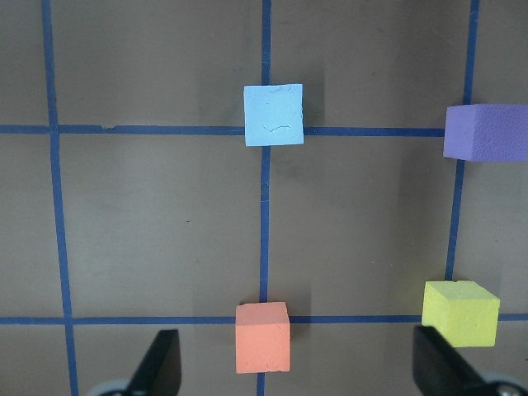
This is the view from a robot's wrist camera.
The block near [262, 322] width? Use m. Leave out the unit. 0.060
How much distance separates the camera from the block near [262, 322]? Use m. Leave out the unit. 0.434
